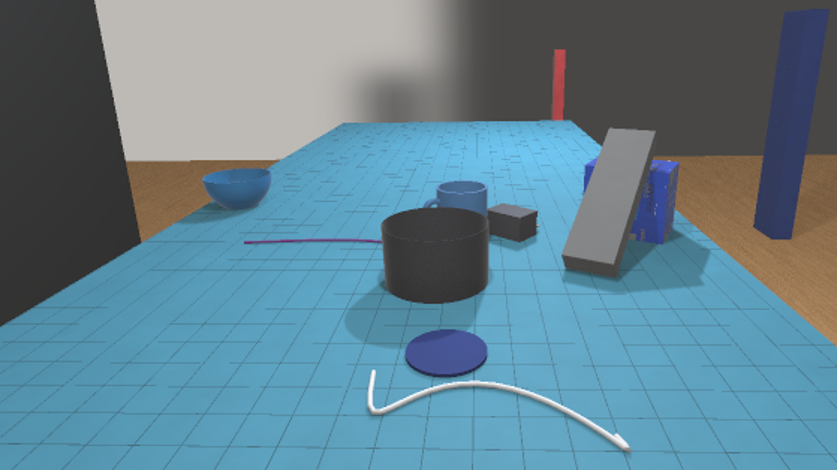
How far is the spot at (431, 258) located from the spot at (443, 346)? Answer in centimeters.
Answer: 12.2 centimeters
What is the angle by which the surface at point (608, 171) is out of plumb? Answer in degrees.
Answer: 54°
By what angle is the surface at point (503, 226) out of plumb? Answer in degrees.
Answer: 0°
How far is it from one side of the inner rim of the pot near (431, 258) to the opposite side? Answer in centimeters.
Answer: 14.1 centimeters
